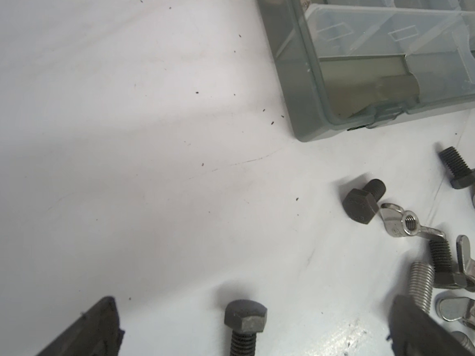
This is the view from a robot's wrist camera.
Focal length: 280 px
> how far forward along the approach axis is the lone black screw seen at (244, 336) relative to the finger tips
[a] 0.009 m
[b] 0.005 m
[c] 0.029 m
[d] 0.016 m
c
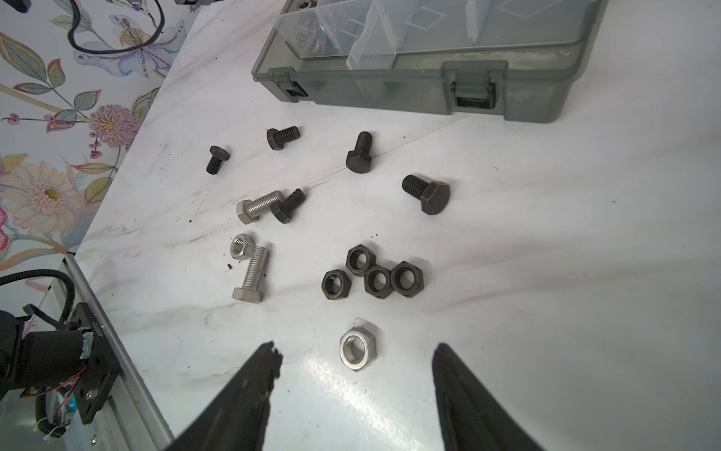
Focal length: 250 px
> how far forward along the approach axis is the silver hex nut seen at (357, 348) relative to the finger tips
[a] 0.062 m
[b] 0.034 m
a
